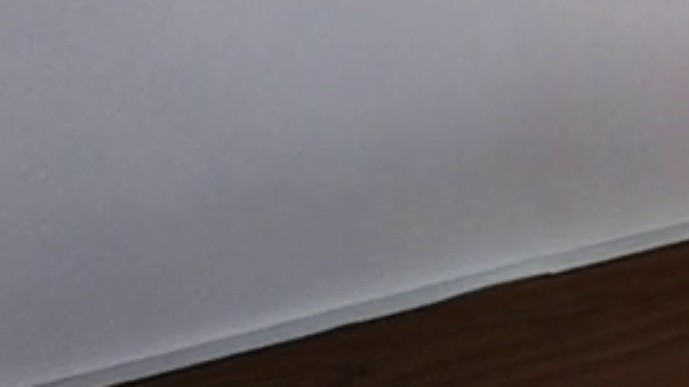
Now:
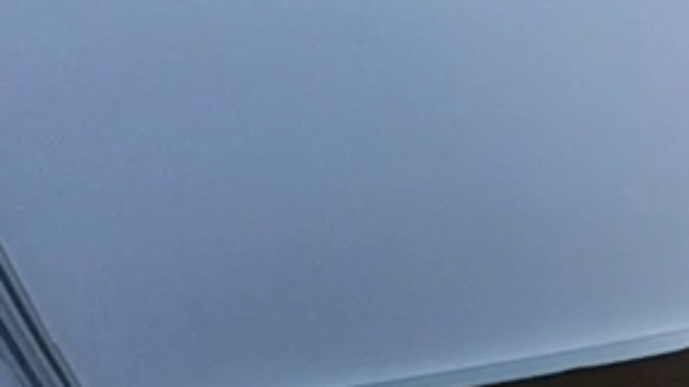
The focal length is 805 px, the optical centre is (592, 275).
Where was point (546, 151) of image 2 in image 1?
[292, 124]
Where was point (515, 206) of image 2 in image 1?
[270, 178]
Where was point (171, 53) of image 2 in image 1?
out of view
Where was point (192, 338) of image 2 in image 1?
out of view
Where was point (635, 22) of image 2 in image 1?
out of view
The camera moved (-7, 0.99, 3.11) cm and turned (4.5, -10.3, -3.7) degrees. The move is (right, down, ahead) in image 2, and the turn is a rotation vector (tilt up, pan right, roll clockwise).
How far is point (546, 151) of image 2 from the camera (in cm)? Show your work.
In image 1: (292, 124)
Lens distortion: too large to triangulate
Estimated depth ≈ 50.2 cm
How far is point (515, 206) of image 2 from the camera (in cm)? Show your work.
In image 1: (270, 178)
Lens distortion: too large to triangulate
Estimated depth ≈ 52.1 cm
